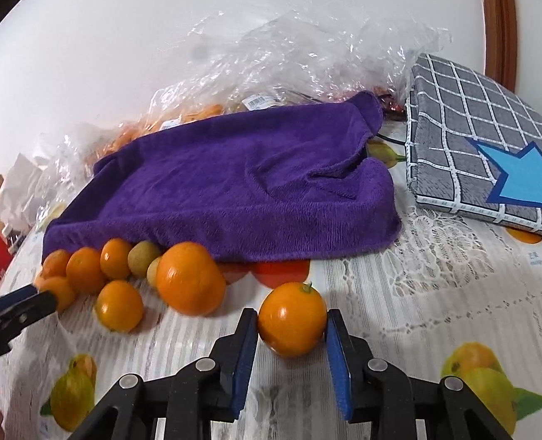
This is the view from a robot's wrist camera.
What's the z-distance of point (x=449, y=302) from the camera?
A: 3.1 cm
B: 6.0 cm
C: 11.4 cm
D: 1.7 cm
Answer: C
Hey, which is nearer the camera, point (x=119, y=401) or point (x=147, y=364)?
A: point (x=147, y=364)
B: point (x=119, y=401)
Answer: B
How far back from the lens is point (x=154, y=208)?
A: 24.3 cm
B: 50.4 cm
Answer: A
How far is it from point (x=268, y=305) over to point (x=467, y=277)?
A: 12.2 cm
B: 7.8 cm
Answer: A
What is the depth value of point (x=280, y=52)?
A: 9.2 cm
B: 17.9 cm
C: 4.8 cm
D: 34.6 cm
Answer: D
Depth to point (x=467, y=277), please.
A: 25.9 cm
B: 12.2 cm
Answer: B
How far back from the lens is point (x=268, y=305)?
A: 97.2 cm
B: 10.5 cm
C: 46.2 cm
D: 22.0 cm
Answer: B
